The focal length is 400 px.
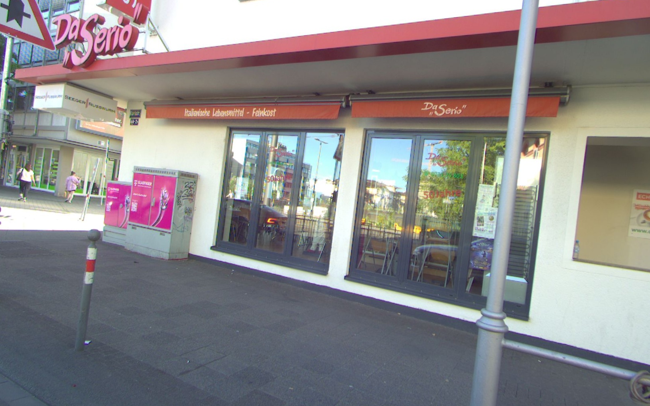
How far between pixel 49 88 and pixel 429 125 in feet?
27.0

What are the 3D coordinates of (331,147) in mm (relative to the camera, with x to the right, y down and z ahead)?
(243, -2061, 15407)

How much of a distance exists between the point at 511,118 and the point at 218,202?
6.70 m

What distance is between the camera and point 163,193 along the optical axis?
7.96 meters

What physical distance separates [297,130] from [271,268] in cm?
244

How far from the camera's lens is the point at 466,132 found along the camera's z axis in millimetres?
5707

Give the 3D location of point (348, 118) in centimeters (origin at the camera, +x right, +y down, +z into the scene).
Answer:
(40, -135, 660)

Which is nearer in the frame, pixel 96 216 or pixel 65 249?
pixel 65 249

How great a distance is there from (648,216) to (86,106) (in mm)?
10995

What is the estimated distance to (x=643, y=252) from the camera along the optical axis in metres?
6.16

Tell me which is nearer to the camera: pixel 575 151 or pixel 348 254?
pixel 575 151

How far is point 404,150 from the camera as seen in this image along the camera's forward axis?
1389 centimetres

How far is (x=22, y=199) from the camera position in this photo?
60.1 feet

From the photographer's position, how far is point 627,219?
6.29 metres

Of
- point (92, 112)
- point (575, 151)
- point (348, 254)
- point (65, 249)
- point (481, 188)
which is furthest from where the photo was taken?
point (92, 112)

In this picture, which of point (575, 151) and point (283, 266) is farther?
point (283, 266)

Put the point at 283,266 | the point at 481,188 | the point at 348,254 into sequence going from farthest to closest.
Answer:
the point at 283,266, the point at 348,254, the point at 481,188

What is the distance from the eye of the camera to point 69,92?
8.62m

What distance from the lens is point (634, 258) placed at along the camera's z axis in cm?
621

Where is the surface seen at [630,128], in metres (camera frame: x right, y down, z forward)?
(3.65, -0.85, 4.72)

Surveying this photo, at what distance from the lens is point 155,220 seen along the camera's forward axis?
806 centimetres

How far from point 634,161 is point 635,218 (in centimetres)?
87

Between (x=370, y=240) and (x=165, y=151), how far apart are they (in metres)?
5.02
